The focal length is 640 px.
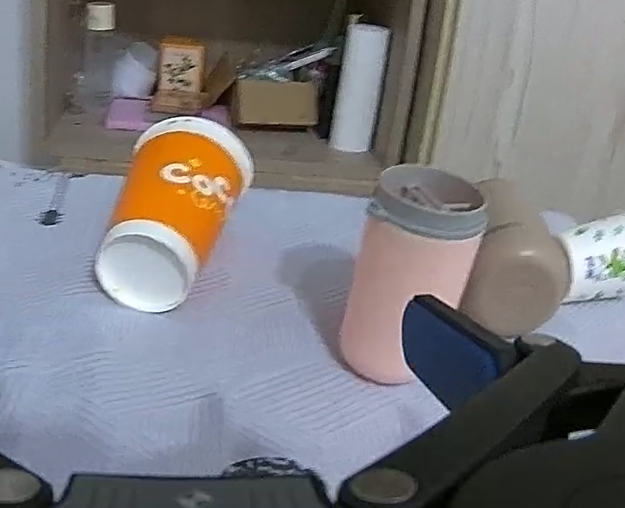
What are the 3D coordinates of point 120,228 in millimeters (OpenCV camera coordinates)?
(-112, -14, 365)

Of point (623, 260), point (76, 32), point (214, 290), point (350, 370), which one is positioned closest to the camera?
point (350, 370)

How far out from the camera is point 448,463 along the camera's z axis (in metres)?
0.07

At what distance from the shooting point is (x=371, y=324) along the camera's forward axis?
0.35m

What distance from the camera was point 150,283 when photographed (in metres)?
0.38

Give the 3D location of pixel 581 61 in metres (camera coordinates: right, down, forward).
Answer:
(0.369, -0.238, 0.779)

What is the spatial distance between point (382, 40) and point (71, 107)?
469 millimetres

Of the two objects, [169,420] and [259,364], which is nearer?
[169,420]

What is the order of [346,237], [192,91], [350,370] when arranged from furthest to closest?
[192,91] → [346,237] → [350,370]

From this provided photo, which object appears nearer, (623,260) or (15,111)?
(623,260)

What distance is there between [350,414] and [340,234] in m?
0.21

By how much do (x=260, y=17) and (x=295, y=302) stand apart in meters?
0.73

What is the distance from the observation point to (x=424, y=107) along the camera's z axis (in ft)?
2.67

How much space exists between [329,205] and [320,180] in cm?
28.7

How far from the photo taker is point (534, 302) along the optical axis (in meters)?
0.41

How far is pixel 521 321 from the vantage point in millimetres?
412

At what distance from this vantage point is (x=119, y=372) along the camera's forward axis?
33.8cm

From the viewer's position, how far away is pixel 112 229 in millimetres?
366

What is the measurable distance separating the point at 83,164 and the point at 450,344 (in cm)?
75.0

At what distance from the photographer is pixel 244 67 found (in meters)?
0.99

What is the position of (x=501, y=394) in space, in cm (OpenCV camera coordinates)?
(2.7, 2.0, 8.6)

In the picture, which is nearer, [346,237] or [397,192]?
[397,192]

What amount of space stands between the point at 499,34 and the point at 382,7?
21.0cm
